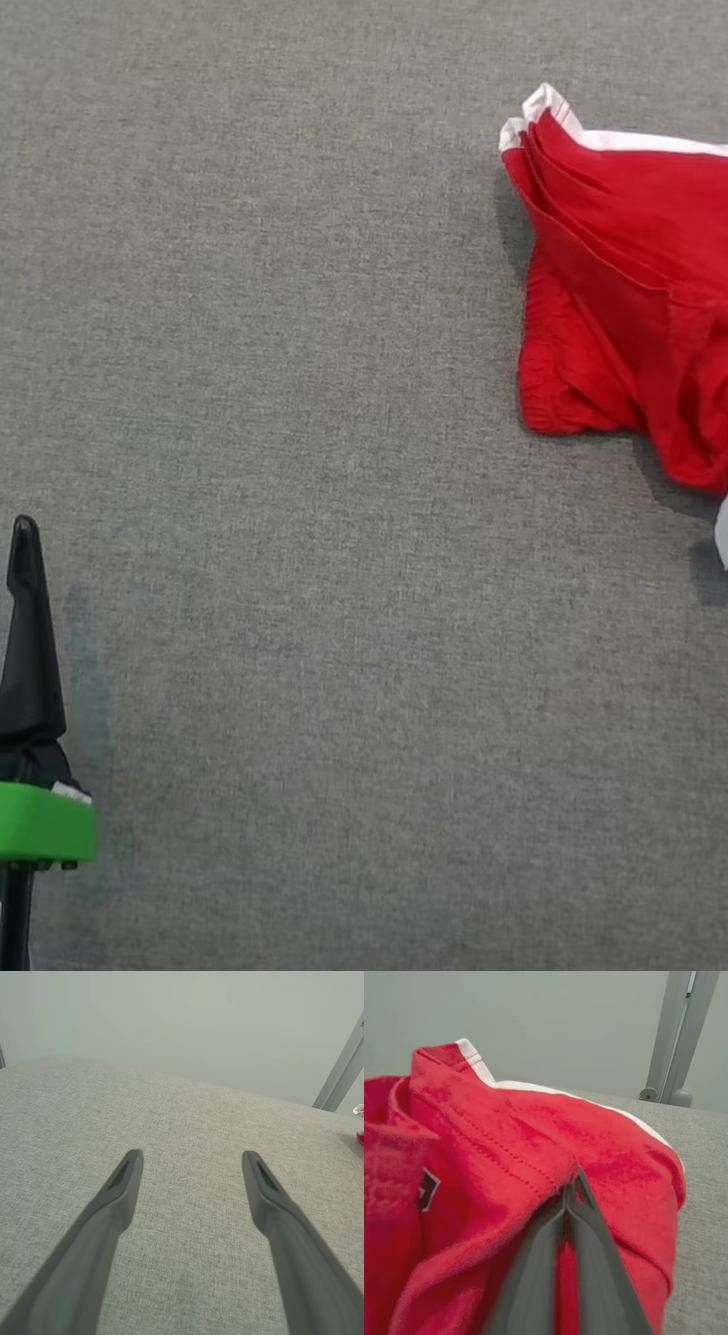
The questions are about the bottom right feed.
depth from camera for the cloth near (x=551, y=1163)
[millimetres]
It's about 86 millimetres away.

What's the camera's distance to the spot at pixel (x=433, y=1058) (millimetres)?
Depth: 136 millimetres.

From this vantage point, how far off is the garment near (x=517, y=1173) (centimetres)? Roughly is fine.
8 centimetres or so.

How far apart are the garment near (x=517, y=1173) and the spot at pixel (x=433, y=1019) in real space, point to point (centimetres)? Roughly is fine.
Approximately 69 centimetres.

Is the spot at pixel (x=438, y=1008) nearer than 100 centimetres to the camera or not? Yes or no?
yes

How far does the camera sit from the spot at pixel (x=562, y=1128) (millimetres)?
About 119 millimetres.

